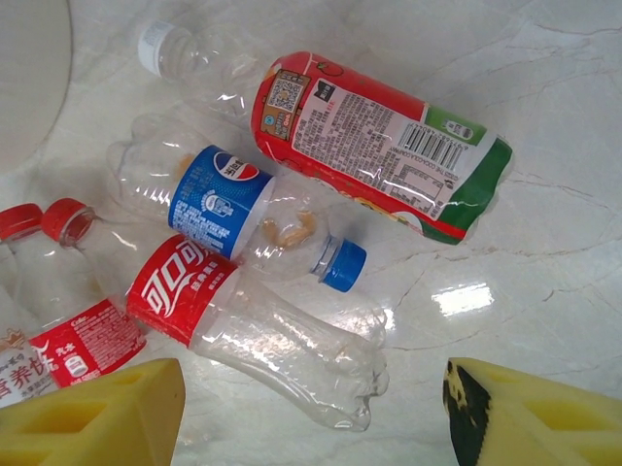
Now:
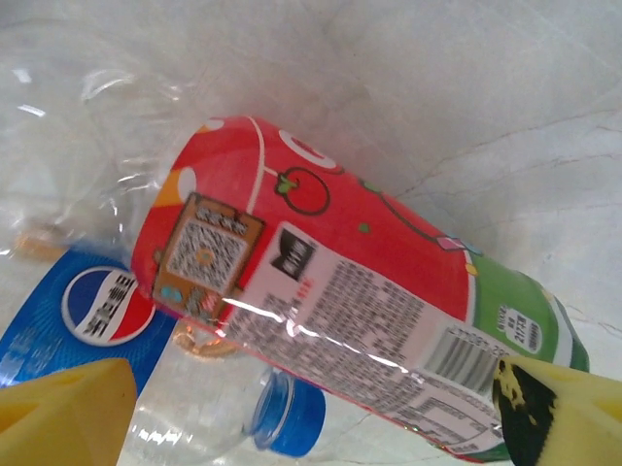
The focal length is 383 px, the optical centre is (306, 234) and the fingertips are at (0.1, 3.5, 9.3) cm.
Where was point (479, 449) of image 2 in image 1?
[443, 203]
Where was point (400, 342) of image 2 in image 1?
[382, 130]
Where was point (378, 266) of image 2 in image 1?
[368, 96]
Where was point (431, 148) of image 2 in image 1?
[410, 74]
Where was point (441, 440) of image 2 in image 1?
[422, 207]
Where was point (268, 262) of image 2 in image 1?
[313, 94]
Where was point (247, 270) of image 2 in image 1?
[303, 98]
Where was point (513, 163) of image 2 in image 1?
[463, 76]
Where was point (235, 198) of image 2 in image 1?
[298, 69]
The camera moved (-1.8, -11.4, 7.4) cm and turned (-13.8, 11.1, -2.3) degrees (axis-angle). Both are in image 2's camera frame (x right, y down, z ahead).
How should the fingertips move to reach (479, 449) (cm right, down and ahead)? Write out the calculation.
Match in image 1: (443, 203)
Lens distortion: small
Corrected for the turn = (443, 203) rotated by (13.8, -11.1, 2.3) degrees = (371, 114)
Disparity in y = 114 − 449 = -335 px
Pixels from centre = 114 − 234 = -120 px
Depth = (focal length × move down − pixels from centre × move ahead) ÷ disparity = (383 × (-11.4) − (-120) × 7.4) ÷ (-335) = (-4366.2 − (-888)) ÷ (-335) = -3478.2 ÷ (-335) = 10.4 cm
Right of the camera = (x − centre x) × depth ÷ focal length = (479 − 306) × 10.4 ÷ 383 = 4.7 cm
Down from the camera = (y − centre y) × depth ÷ focal length = (449 − 234) × 10.4 ÷ 383 = 5.8 cm
From the fingertips = (right, down, depth) − fingertips = (4.7, 5.8, 10.4) − (0.1, 3.5, 9.3) = (4.6, 2.3, 1.1) cm
Would the fingertips close on that exact spot? no
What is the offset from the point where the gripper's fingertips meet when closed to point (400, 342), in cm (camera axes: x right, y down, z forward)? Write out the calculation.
Match in image 1: (382, 130)
Lens distortion: small
Corrected for the turn = (382, 130) rotated by (13.8, -11.1, 2.3) degrees = (317, 27)
Disparity in y = 27 − 342 = -315 px
Pixels from centre = 27 − 234 = -207 px
Depth = (focal length × move down − pixels from centre × move ahead) ÷ disparity = (383 × (-11.4) − (-207) × 7.4) ÷ (-315) = (-4366.2 − (-1531.8)) ÷ (-315) = -2834.4 ÷ (-315) = 9.0 cm
Right of the camera = (x − centre x) × depth ÷ focal length = (400 − 306) × 9.0 ÷ 383 = 2.2 cm
Down from the camera = (y − centre y) × depth ÷ focal length = (342 − 234) × 9.0 ÷ 383 = 2.5 cm
From the fingertips = (right, down, depth) − fingertips = (2.2, 2.5, 9.0) − (0.1, 3.5, 9.3) = (2.1, -1.0, -0.3) cm
Would the fingertips close on that exact spot? maybe
